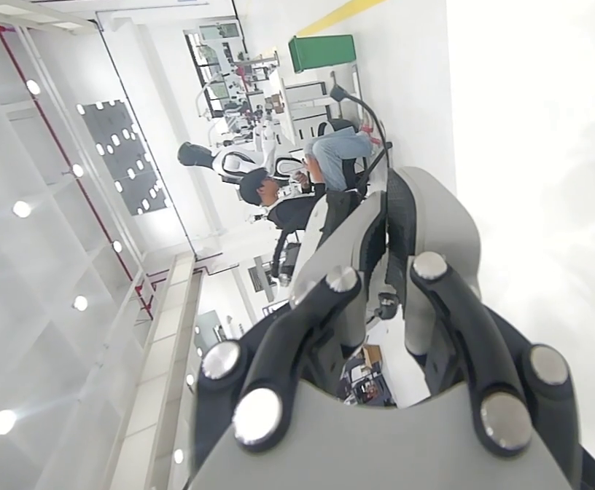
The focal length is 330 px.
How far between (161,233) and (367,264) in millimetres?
8197

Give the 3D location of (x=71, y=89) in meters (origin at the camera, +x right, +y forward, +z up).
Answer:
(-3.944, 6.815, 2.926)

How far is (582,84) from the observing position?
20.2 centimetres

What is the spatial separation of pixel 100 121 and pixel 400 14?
6855 mm

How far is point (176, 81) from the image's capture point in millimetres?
6677

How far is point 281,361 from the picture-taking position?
78 millimetres

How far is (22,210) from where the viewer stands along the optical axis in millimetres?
5757

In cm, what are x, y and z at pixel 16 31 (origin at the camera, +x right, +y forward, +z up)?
(-461.6, 642.4, 372.6)

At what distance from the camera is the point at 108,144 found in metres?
7.099

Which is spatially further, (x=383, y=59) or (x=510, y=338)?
(x=383, y=59)

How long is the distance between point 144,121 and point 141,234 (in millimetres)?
2280

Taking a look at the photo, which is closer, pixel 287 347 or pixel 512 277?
pixel 287 347

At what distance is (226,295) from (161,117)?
386.9 centimetres

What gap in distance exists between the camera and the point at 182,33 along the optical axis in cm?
636.7

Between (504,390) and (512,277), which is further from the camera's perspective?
(512,277)

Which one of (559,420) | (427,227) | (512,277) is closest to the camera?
(559,420)

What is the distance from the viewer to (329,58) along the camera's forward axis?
228.2 cm

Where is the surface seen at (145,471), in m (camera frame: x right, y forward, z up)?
(-1.917, 5.907, -3.040)

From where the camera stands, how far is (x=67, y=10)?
6.196 metres

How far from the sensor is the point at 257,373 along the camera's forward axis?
3.02 inches

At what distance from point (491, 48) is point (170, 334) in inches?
293.07

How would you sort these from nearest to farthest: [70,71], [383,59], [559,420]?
1. [559,420]
2. [383,59]
3. [70,71]

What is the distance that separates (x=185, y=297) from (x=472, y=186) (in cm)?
751.1
